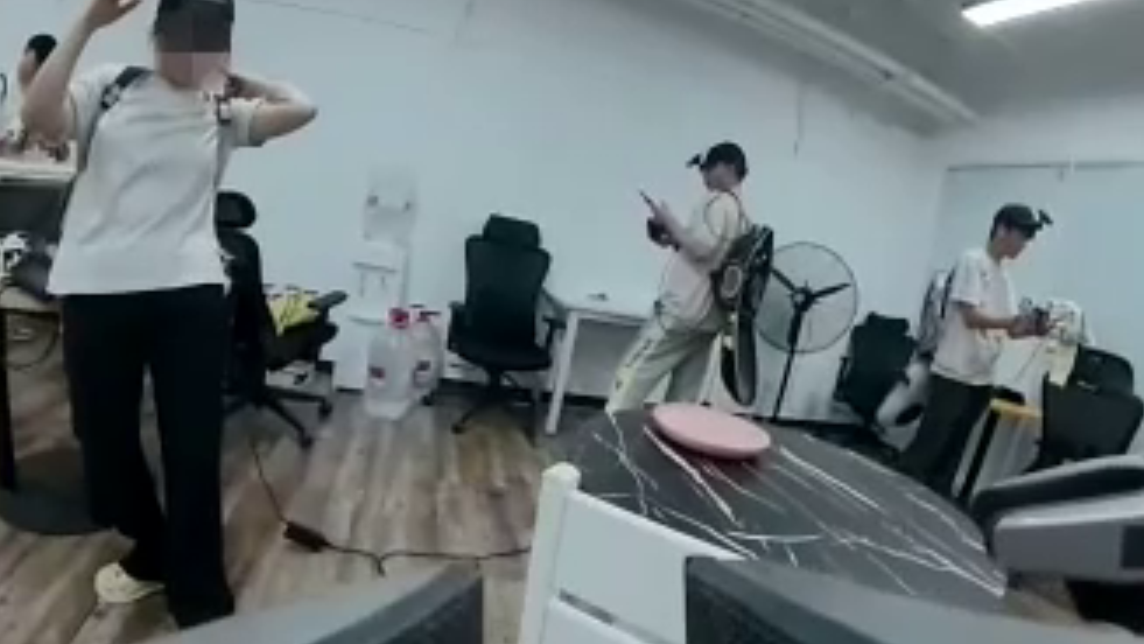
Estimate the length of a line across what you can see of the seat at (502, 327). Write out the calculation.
Physical span ≈ 57.7 cm
Edges: (454, 319), (554, 337)
Apparent span = √((554 - 454)² + (337 - 319)²) = 102 px
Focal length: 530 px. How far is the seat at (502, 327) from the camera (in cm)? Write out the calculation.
Distance from the camera = focal length · physical span / apparent span = 530 · 57.7 / 102 = 299.8 cm
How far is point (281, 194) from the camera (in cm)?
266.6
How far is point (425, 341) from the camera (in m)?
2.78
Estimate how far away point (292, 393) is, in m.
2.34
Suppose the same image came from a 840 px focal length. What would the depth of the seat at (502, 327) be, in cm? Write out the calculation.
Distance from the camera = focal length · physical span / apparent span = 840 · 57.7 / 102 = 475.2 cm
